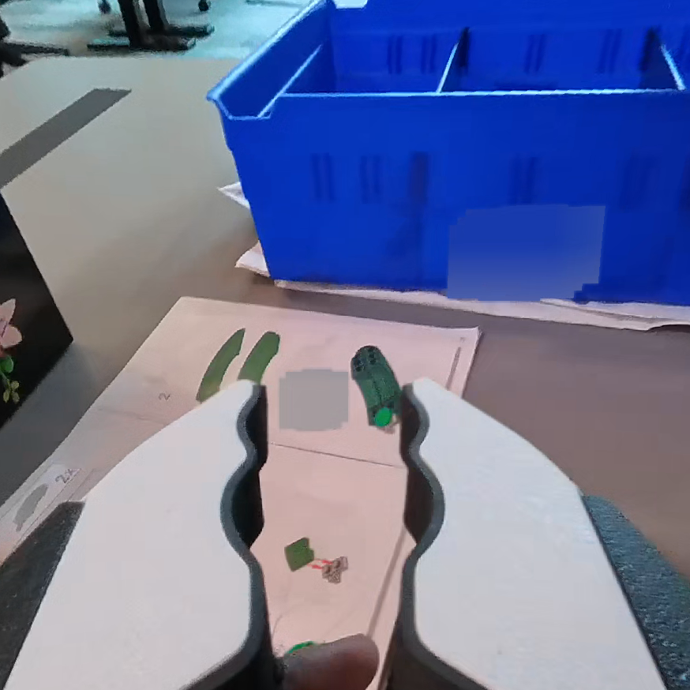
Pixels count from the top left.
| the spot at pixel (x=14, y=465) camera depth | 28.9 centimetres |
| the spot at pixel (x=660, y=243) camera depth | 30.3 centimetres |
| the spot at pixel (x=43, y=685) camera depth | 6.3 centimetres |
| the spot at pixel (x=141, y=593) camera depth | 7.5 centimetres |
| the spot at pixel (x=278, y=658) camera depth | 20.5 centimetres |
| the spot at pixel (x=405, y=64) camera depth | 47.4 centimetres |
